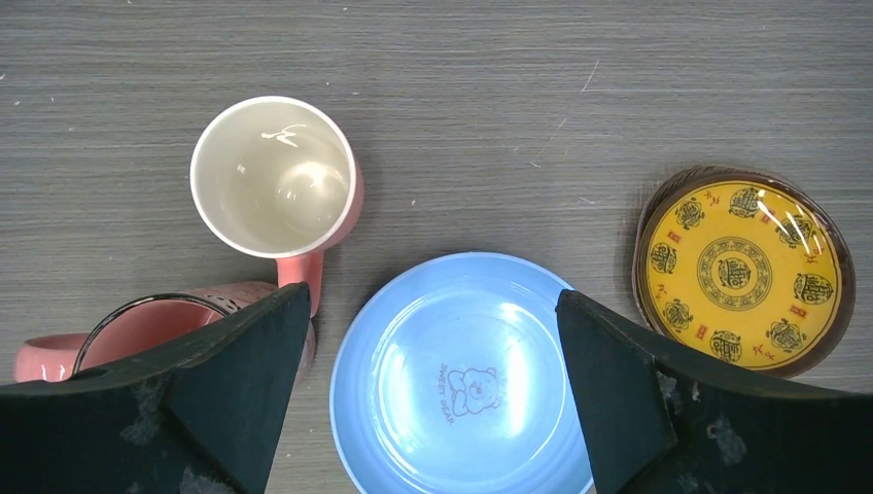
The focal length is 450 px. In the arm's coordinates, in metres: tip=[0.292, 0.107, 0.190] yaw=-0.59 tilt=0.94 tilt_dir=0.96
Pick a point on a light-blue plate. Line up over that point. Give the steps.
Light-blue plate: pixel (456, 419)
Spot straight below the gripper: (426, 286)
Error right in the image ≈ 0.023 m
Error up in the image ≈ -0.095 m
Image right, in the arm's axes = (cos(yaw), sin(yaw)) = (cos(-0.59), sin(-0.59)) = (0.831, -0.556)
Image up, in the arm's axes = (-sin(yaw), cos(yaw)) = (0.556, 0.831)
Move = error right · image right + error up · image up = 0.023 · (0.831, -0.556) + (-0.095) · (0.556, 0.831) = (-0.034, -0.092) m
Target = tip + move = (0.292, 0.107) + (-0.034, -0.092) = (0.258, 0.015) m
Length of the move = √((-0.034)² + (-0.092)²) = 0.098 m
Lined up already (within 0.02 m)? 0.098 ≥ 0.02, so no
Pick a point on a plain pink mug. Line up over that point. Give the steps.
Plain pink mug: pixel (152, 319)
Spot straight below the gripper: (426, 286)
Error right in the image ≈ -0.132 m
Error up in the image ≈ -0.014 m
Image right, in the arm's axes = (cos(yaw), sin(yaw)) = (cos(-0.59), sin(-0.59)) = (0.831, -0.556)
Image up, in the arm's axes = (-sin(yaw), cos(yaw)) = (0.556, 0.831)
Move = error right · image right + error up · image up = -0.132 · (0.831, -0.556) + (-0.014) · (0.556, 0.831) = (-0.117, 0.062) m
Target = tip + move = (0.292, 0.107) + (-0.117, 0.062) = (0.175, 0.169) m
Length of the move = √((-0.117)² + 0.062²) = 0.132 m
Lined up already (within 0.02 m)? 0.132 ≥ 0.02, so no
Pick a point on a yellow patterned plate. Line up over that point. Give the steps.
Yellow patterned plate: pixel (743, 273)
Spot straight below the gripper: (426, 286)
Error right in the image ≈ 0.236 m
Error up in the image ≈ 0.012 m
Image right, in the arm's axes = (cos(yaw), sin(yaw)) = (cos(-0.59), sin(-0.59)) = (0.831, -0.556)
Image up, in the arm's axes = (-sin(yaw), cos(yaw)) = (0.556, 0.831)
Move = error right · image right + error up · image up = 0.236 · (0.831, -0.556) + 0.012 · (0.556, 0.831) = (0.203, -0.121) m
Target = tip + move = (0.292, 0.107) + (0.203, -0.121) = (0.495, -0.014) m
Length of the move = √(0.203² + (-0.121)²) = 0.236 m
Lined up already (within 0.02 m)? 0.236 ≥ 0.02, so no
